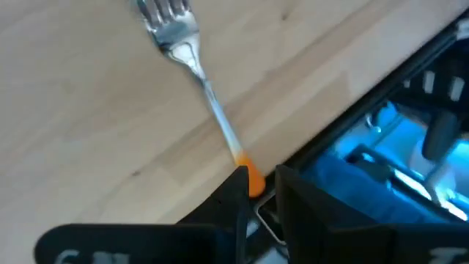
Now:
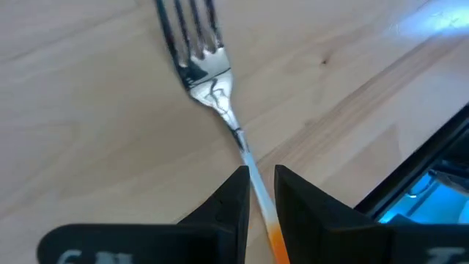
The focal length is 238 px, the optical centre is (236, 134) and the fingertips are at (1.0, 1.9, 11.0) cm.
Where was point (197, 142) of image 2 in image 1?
[170, 93]
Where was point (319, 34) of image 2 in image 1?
out of view
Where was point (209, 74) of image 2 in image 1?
[178, 34]
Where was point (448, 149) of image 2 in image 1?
[402, 84]
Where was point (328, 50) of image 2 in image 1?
[288, 7]
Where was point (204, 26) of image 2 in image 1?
out of view
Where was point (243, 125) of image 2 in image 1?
[210, 77]
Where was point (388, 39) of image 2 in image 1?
out of view
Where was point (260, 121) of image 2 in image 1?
[225, 72]
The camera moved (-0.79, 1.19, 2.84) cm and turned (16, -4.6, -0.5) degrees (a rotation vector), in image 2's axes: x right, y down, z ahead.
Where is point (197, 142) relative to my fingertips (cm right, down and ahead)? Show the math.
In image 1: (170, 93)
Lens distortion: small
Without the rotation = (170, 93) rotated by (-16, 4.6, 0.5) degrees = (191, 160)
Shift in y = 160 - 142 = 18 px
Pixels from centre = 160 - 134 = 26 px
Depth = (focal length × move down - pixels from centre × move ahead) / shift = (238 × 1.19 - 26 × 2.84) / 18 = (283.22 - 73.84) / 18 = 209.38 / 18 = 11.6 cm
Right of the camera = (x - centre x) × depth / focal length = (197 - 236) × 11.6 / 238 = -1.9 cm
Down from the camera = (y - centre y) × depth / focal length = (142 - 134) × 11.6 / 238 = 0.4 cm
From the fingertips = (right, down, depth) - fingertips = (-1.9, 0.4, 11.6) - (1.0, 1.9, 11.0) = (-2.9, -1.5, 0.6) cm
Is that point where the fingertips would close? maybe
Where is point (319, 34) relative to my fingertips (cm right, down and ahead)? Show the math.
In image 1: out of view, so can't triangulate
Depth ≈ 14.2 cm
Right of the camera = (x - centre x) × depth / focal length = (319 - 236) × 14.2 / 238 = 5.0 cm
Down from the camera = (y - centre y) × depth / focal length = (34 - 134) × 14.2 / 238 = -6.0 cm
From the fingertips = (right, down, depth) - fingertips = (5.0, -6.0, 14.2) - (1.0, 1.9, 11.0) = (4.0, -7.9, 3.2) cm
Is that point where the fingertips would close? no
